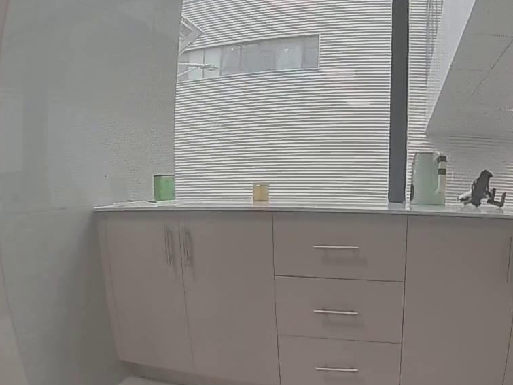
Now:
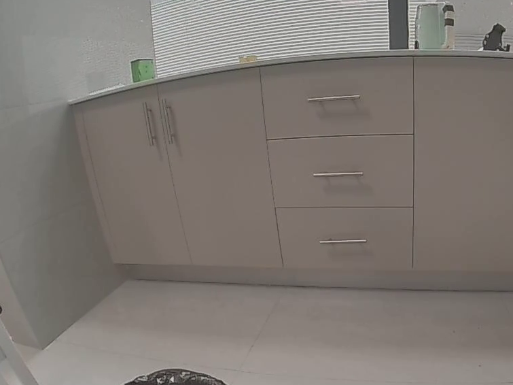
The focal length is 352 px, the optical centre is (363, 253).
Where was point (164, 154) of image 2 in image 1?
[179, 273]
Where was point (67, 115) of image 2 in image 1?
[91, 220]
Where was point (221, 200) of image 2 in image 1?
[228, 321]
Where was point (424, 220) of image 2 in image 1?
[411, 355]
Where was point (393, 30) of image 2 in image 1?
[392, 171]
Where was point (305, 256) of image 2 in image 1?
[301, 378]
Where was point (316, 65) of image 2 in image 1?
[322, 216]
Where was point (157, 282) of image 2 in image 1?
[159, 382]
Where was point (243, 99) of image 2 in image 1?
[256, 237]
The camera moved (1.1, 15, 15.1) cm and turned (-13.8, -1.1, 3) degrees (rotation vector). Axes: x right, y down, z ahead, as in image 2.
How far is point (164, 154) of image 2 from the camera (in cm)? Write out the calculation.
In image 1: (179, 273)
Lens distortion: too large to triangulate
Depth by eye ~ 108.8 cm
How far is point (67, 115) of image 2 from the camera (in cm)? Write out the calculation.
In image 1: (91, 220)
Lens distortion: too large to triangulate
Depth by eye ~ 100.8 cm
